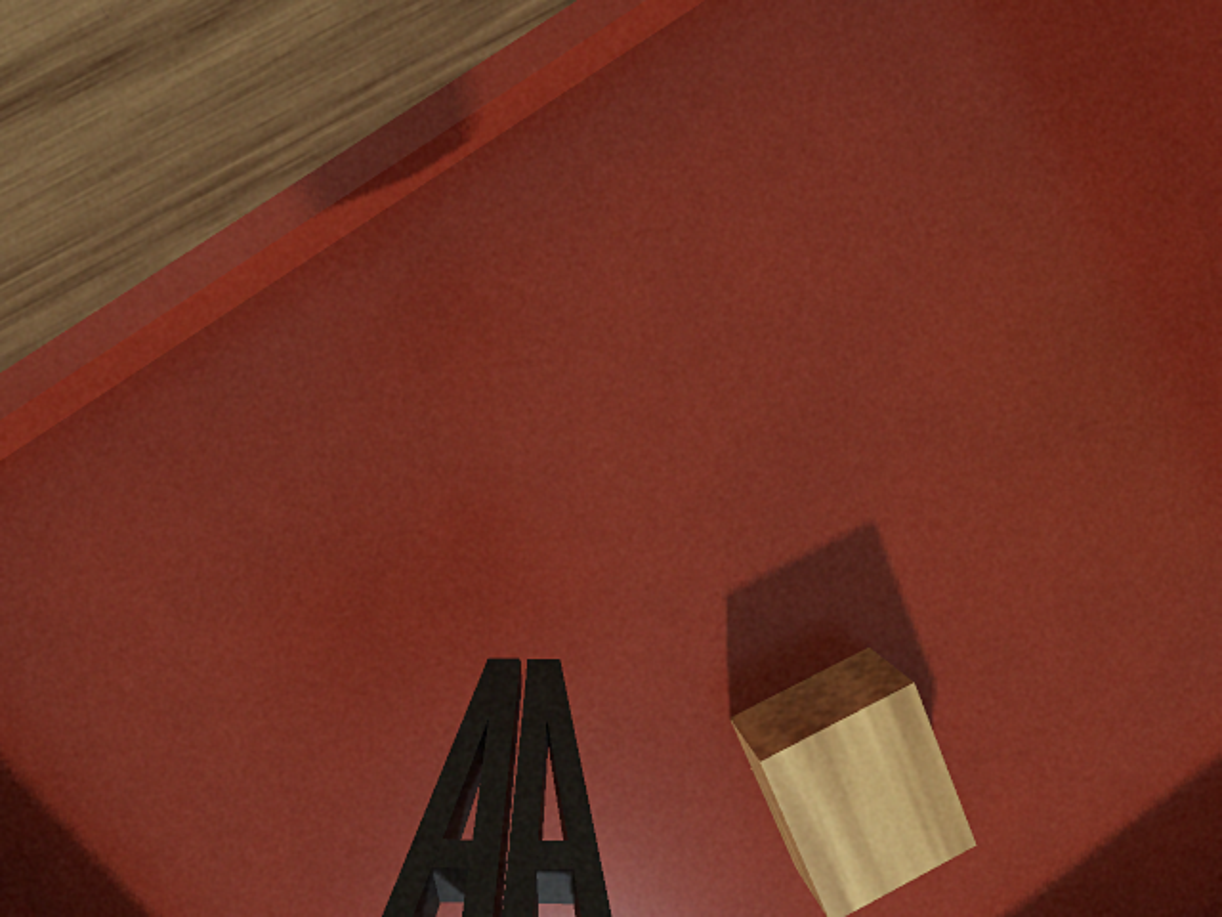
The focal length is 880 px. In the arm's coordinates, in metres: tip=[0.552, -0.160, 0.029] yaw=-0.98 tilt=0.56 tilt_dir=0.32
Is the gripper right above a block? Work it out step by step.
Block: pixel (854, 782)
Going straight down, the gripper lands at: (499, 553)
Gap right in the picture ~ 0.073 m
Gap up in the picture ~ -0.045 m
Picture right, in the arm's axes = (cos(yaw), sin(yaw)) = (cos(-0.98), sin(-0.98)) = (0.557, -0.830)
Picture up, in the arm's axes = (-sin(yaw), cos(yaw)) = (0.830, 0.557)
Move = gap right * picture right + gap up * picture up = 0.073 * (0.557, -0.830) + (-0.045) * (0.830, 0.557) = (0.003, -0.086) m
Target = tip + move = (0.552, -0.160) + (0.003, -0.086) = (0.555, -0.246) m
Length of the move = sqrt(0.003**2 + (-0.086)**2) = 0.086 m
Lined up (within 0.02 m)? 0.086 >= 0.02, so no
